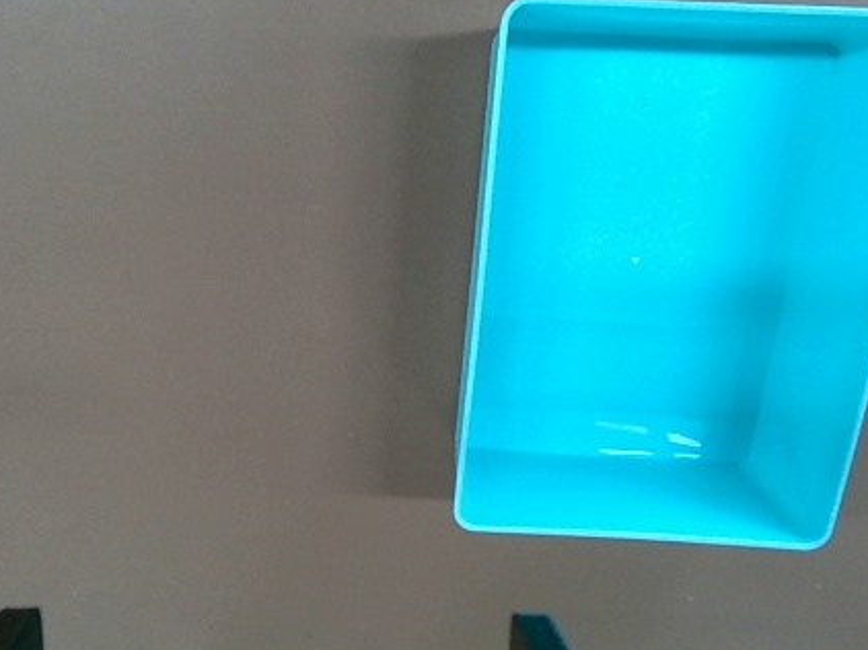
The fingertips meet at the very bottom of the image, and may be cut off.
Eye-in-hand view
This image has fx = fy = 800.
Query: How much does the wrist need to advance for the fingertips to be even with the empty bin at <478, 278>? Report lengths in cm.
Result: roughly 31.5 cm
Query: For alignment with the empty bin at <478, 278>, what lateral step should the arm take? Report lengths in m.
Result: 0.098 m right
